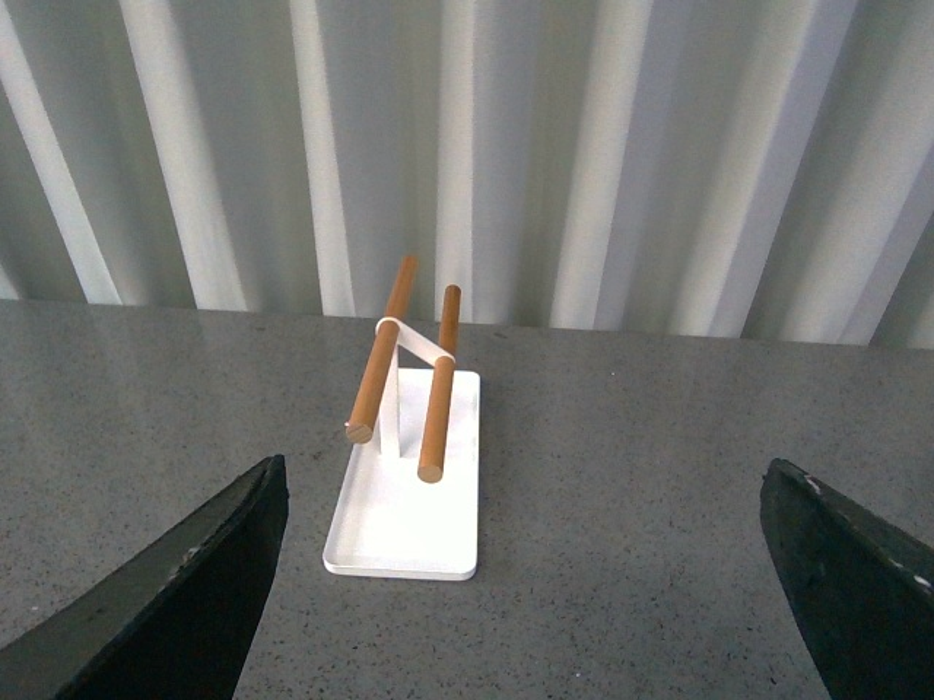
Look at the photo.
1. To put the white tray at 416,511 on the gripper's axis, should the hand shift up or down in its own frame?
down
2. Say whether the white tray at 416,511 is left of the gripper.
Yes.
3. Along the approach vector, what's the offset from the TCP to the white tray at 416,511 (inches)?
10.0
